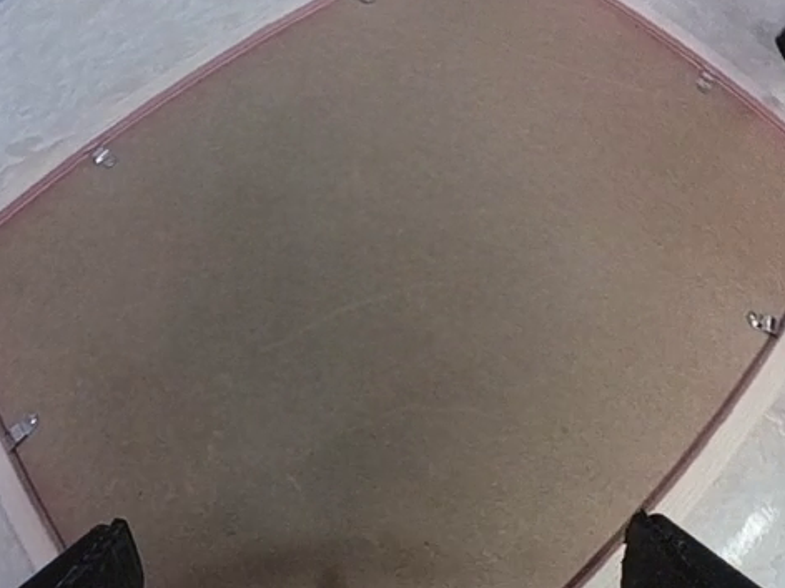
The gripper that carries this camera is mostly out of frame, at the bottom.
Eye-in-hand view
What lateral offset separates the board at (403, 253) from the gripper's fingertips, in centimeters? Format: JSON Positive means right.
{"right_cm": 1.4}
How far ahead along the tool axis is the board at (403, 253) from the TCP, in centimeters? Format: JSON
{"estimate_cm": 17.3}
